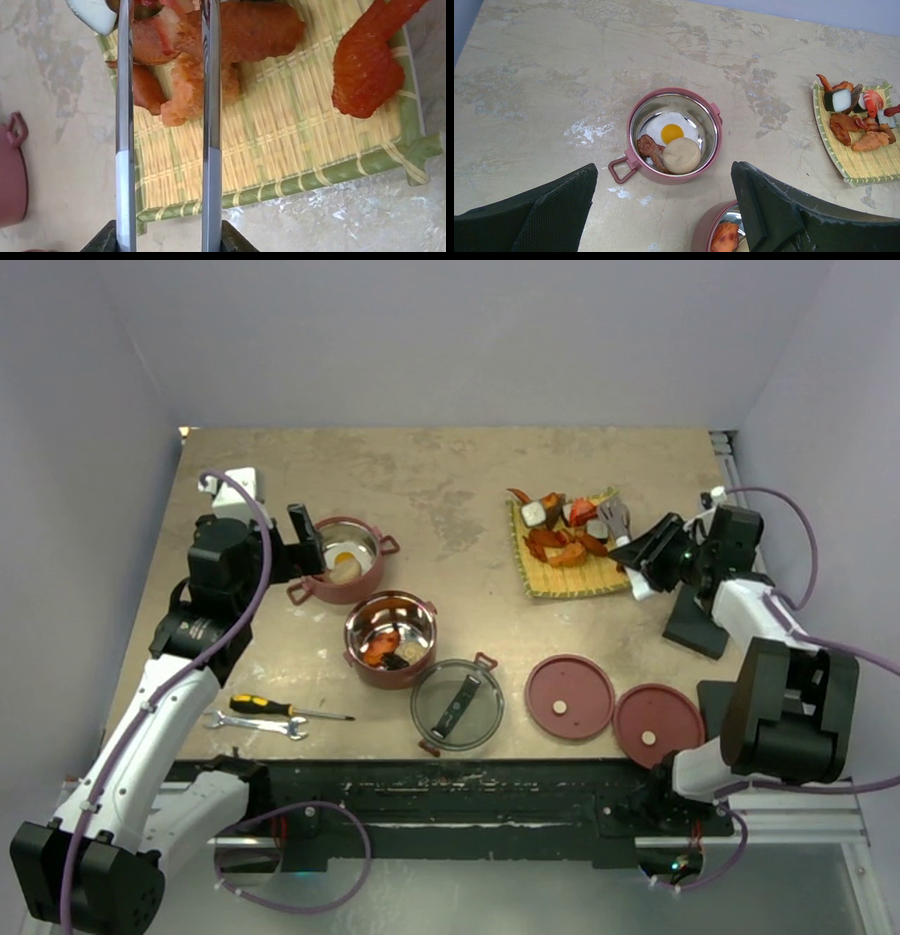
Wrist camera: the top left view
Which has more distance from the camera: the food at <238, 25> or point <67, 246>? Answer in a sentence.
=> Point <67, 246> is farther.
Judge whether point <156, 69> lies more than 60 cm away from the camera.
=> No
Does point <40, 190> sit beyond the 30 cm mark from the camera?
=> Yes
